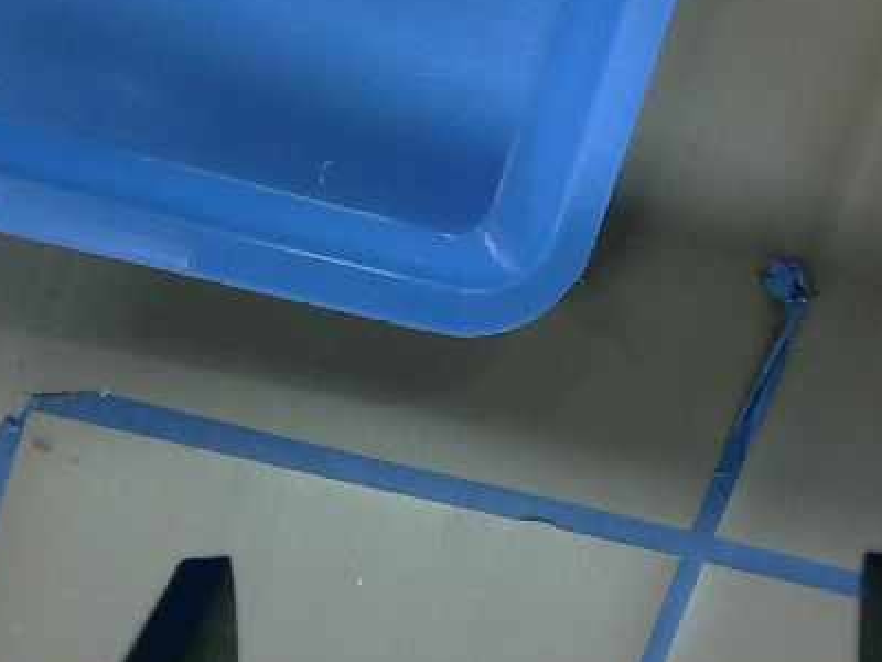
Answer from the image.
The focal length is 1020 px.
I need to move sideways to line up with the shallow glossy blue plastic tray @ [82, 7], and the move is 120mm left.
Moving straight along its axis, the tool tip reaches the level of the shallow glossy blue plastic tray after 131mm.
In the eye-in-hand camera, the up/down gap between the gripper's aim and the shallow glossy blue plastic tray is 97mm up.
